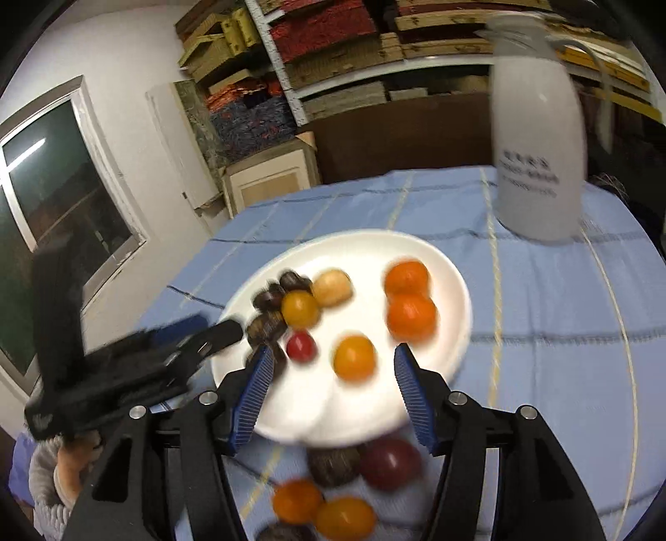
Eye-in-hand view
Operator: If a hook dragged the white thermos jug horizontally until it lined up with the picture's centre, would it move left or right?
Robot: Left.
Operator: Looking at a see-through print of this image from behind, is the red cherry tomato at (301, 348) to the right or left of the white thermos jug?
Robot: Right.
